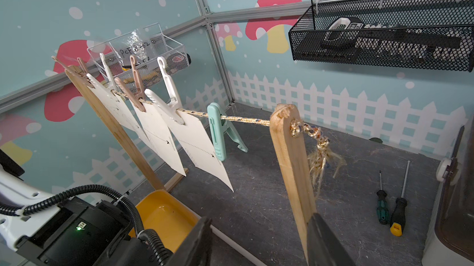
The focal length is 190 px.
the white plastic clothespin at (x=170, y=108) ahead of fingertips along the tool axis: 15.1 centimetres
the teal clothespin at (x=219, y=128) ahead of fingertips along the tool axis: 10.6 centimetres
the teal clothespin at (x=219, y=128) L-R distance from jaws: Left by 3.8 centimetres
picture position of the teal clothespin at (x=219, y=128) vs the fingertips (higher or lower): Higher
